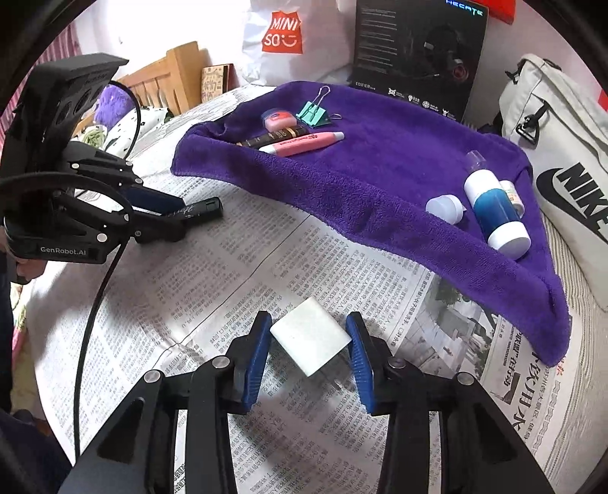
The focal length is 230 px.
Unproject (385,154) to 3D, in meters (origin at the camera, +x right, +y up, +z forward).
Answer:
(0.077, 0.104, 0.209)

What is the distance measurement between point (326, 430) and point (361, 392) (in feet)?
0.13

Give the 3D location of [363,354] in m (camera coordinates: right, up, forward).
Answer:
(0.021, -0.038, 0.084)

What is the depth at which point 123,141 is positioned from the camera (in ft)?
2.46

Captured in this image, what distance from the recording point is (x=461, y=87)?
8.89 inches

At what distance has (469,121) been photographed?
0.31m

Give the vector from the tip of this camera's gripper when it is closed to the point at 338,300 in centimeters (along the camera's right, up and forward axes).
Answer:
(1.6, 1.2, 0.5)

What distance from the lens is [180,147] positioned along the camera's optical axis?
0.19 metres

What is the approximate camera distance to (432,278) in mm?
140

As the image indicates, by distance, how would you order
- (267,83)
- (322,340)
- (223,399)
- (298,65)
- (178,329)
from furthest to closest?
(267,83)
(298,65)
(178,329)
(322,340)
(223,399)

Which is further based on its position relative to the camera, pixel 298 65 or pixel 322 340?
pixel 298 65

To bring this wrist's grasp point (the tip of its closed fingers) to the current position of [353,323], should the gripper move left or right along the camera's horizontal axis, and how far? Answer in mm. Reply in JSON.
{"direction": "right", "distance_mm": 20}

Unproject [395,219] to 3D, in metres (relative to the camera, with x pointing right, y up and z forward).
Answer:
(0.050, 0.023, 0.128)

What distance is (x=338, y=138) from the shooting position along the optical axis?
0.706ft

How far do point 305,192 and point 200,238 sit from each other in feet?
0.28

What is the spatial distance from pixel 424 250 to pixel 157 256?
0.19 m

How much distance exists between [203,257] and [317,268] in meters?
0.08

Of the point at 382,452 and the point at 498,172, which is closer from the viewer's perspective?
the point at 382,452

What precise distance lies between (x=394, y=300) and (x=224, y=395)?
10.7cm

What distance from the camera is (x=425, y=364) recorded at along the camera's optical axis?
110 millimetres

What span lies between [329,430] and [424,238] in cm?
11.6

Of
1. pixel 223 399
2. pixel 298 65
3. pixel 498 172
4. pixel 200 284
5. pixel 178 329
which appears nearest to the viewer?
pixel 223 399

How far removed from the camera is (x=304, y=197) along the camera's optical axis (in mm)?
157

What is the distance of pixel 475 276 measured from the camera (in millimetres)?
118

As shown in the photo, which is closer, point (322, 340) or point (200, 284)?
point (322, 340)

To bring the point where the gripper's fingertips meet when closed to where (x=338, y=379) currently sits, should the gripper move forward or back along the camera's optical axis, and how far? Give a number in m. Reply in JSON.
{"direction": "back", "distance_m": 0.021}

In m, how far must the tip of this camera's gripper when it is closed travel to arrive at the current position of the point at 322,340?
0.03
